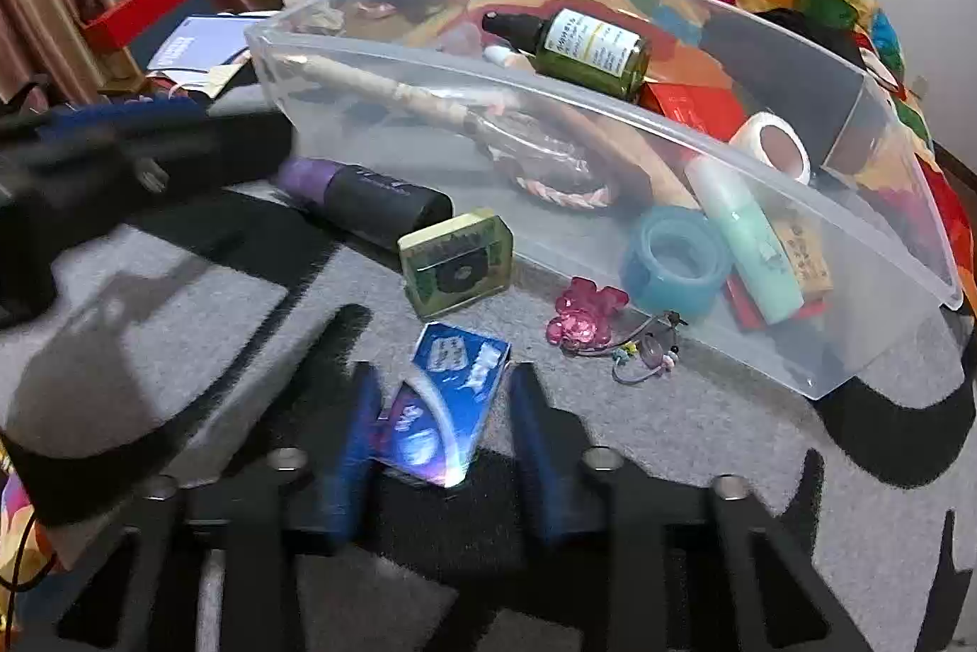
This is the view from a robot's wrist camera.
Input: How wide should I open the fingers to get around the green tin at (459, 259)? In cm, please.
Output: 3.8
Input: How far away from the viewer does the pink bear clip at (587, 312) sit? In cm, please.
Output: 13.7
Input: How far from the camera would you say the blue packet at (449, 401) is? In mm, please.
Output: 119
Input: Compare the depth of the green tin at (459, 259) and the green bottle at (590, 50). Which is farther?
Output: green bottle
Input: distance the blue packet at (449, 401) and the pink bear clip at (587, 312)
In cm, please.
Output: 5.4
